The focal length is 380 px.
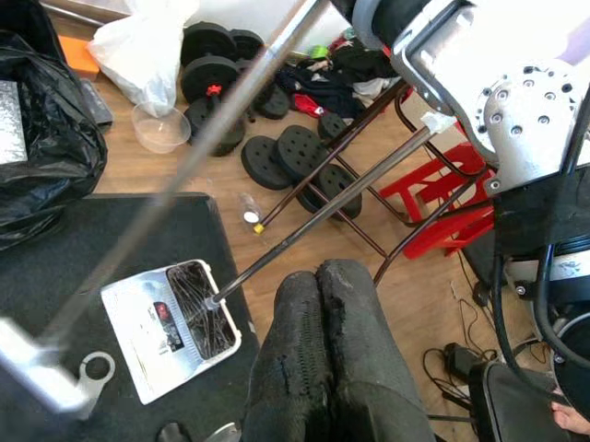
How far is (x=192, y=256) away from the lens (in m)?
0.98

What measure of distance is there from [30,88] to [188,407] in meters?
0.74

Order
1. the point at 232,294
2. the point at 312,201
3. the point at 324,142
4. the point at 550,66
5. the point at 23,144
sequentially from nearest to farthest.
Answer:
the point at 550,66 → the point at 23,144 → the point at 232,294 → the point at 312,201 → the point at 324,142

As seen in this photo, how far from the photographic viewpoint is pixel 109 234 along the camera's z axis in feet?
2.91

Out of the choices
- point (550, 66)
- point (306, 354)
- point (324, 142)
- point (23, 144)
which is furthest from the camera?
point (324, 142)

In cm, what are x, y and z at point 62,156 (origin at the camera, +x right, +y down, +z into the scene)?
(-48.4, -13.3, 74.4)

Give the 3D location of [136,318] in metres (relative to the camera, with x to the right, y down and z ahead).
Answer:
(-0.369, 0.217, 0.828)

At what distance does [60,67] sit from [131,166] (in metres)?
0.32

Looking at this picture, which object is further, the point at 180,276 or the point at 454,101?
the point at 180,276

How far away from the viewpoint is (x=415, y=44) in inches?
9.00

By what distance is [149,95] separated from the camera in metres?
1.08

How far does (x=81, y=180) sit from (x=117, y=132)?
357mm

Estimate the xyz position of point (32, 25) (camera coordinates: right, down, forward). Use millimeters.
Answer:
(-548, -401, 752)

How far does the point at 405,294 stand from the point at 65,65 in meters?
1.29

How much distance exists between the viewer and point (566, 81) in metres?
0.20

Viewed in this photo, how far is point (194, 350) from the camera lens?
0.84m

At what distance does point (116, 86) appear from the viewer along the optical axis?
1106mm

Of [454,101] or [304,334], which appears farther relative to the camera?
[454,101]

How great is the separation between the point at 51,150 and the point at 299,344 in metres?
0.87

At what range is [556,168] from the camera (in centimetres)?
19.7

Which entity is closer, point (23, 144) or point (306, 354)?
point (306, 354)

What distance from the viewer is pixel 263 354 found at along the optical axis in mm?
72

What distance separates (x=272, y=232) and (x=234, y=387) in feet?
1.57
